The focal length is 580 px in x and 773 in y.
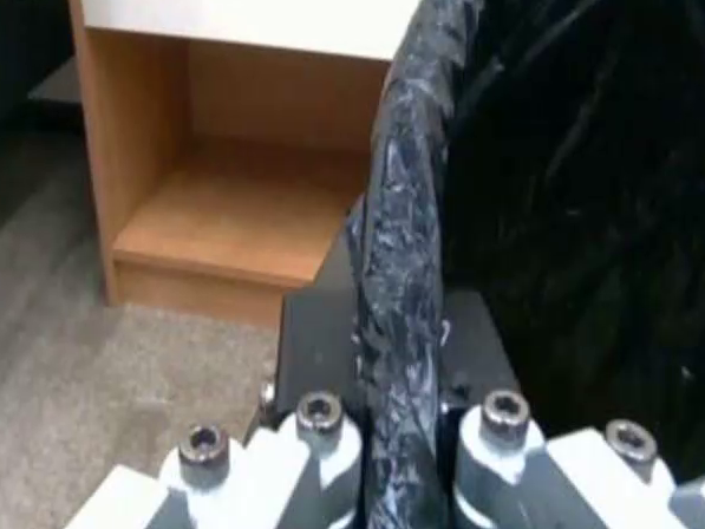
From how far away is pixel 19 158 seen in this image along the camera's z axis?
0.98 meters

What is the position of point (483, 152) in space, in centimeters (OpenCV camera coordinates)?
(4.0, -2.6, 18.2)

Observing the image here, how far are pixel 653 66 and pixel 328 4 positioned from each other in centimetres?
42.2

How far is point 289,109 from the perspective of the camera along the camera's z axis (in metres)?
0.94

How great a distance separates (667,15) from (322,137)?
78.7 centimetres

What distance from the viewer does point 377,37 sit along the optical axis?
575 mm

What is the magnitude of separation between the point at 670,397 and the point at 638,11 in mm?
113

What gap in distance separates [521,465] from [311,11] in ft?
1.75

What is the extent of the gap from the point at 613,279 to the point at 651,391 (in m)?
0.04

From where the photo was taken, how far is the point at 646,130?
19.8 centimetres

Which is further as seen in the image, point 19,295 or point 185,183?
point 185,183

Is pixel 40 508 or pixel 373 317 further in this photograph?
pixel 40 508

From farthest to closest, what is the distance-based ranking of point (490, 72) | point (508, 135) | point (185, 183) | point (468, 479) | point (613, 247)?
point (185, 183)
point (613, 247)
point (508, 135)
point (490, 72)
point (468, 479)

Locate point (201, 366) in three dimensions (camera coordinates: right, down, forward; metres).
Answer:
(-0.182, 0.092, 0.681)

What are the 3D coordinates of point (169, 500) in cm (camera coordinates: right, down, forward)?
(-2.5, 2.4, 7.8)

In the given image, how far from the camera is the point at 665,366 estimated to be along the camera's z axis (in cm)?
22.5

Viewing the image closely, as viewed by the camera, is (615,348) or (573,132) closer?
(573,132)

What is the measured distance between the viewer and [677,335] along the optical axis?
0.729ft

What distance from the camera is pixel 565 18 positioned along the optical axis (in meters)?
0.17

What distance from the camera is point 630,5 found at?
176 mm

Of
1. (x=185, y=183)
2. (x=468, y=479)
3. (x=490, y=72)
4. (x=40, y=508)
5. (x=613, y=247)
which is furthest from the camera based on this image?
(x=185, y=183)

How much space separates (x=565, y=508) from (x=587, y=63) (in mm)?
135

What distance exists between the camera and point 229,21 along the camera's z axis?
581mm
